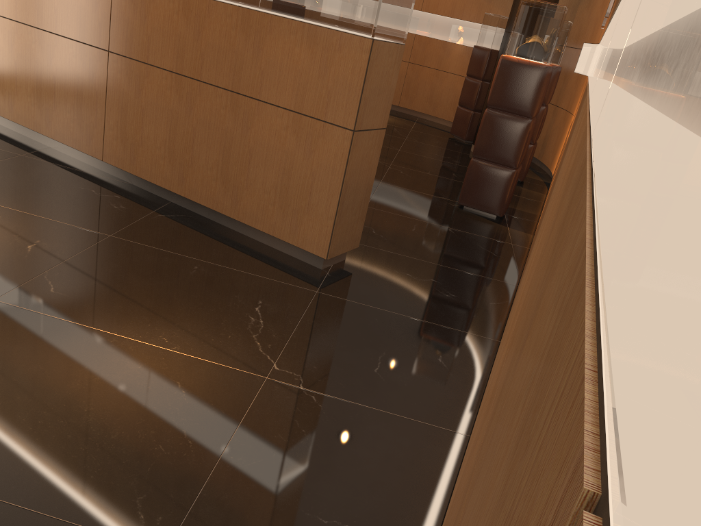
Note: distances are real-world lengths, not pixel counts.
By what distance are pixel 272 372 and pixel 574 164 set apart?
1.85 m

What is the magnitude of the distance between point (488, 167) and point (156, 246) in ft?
11.2

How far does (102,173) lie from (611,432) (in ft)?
16.7

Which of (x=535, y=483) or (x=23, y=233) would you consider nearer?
(x=535, y=483)

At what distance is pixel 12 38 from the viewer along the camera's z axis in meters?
4.98

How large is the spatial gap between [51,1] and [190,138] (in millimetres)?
1685

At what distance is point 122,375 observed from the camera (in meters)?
2.52

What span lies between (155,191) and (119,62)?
95 centimetres

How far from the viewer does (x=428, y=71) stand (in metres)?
11.4

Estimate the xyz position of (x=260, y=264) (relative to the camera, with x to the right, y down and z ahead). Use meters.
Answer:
(-0.57, 0.01, 3.84)

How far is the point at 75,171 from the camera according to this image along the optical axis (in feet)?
15.4

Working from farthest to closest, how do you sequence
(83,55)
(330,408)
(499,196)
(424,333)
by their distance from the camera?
(499,196) > (83,55) > (424,333) > (330,408)

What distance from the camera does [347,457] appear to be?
2.34 metres

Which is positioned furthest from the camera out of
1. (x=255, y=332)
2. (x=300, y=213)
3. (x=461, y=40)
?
(x=461, y=40)

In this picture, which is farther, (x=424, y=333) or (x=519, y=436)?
(x=424, y=333)

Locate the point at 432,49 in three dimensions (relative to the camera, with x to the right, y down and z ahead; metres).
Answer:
(1.53, -3.96, 11.27)

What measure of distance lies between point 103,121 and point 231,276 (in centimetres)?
197

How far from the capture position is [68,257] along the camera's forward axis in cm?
338

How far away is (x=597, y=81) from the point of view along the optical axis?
1.92 m

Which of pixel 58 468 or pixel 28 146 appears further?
pixel 28 146

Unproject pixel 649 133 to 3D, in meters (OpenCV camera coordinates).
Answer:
(0.16, -0.07, 0.33)

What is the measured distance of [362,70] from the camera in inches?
135

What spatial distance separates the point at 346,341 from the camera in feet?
10.4
